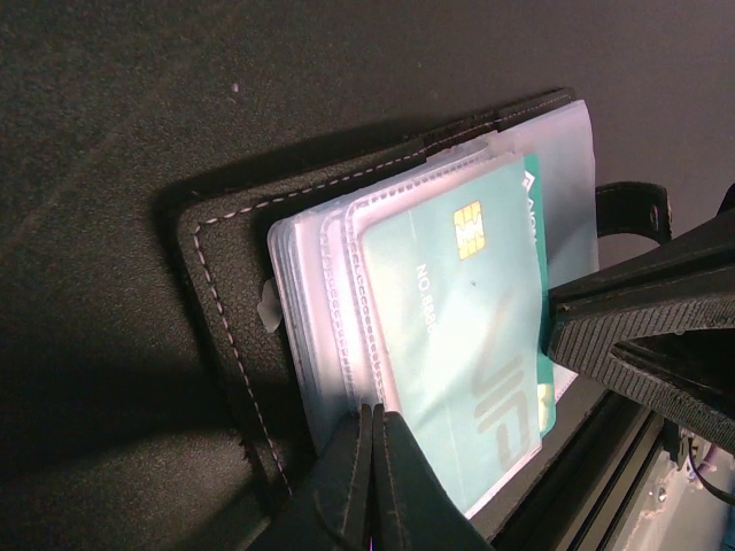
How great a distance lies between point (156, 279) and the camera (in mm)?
72

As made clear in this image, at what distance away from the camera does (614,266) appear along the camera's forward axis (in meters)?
0.128

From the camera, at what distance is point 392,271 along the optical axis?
9.0 centimetres

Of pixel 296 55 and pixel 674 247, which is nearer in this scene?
pixel 296 55

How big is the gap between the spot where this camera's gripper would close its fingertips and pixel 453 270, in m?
0.040

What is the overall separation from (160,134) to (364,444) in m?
0.060

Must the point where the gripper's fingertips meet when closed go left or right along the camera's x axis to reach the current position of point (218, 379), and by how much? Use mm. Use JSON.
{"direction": "left", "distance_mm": 27}

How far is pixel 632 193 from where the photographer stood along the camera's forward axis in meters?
0.163

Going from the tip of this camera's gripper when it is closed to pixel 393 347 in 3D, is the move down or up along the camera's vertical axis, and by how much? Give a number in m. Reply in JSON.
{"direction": "up", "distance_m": 0.019}

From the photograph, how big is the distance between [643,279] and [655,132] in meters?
0.170

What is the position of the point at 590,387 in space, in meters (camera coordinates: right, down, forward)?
(0.108, 0.052, 0.217)

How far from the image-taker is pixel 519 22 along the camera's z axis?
0.140 metres

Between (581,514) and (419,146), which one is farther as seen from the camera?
(581,514)

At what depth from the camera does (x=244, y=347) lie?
0.272 feet

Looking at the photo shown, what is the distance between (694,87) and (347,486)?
35.6 centimetres

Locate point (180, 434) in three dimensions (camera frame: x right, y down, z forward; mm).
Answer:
(-32, 27, 77)

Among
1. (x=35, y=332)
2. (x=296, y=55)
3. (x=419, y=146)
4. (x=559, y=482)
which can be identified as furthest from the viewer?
(x=559, y=482)

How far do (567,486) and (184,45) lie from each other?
0.239m

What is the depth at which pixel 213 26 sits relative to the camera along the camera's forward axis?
0.075 metres

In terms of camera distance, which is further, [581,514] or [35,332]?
[581,514]

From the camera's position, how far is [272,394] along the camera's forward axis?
0.289 feet

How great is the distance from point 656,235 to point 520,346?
3.05 inches

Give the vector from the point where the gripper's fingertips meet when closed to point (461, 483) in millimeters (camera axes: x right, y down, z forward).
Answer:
(23, 20, 21)

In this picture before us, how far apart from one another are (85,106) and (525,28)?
13.3cm

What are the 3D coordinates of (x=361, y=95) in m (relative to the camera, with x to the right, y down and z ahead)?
(-0.002, -0.040, 0.098)

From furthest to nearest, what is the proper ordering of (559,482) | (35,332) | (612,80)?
(559,482) > (612,80) > (35,332)

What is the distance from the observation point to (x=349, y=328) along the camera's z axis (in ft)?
0.283
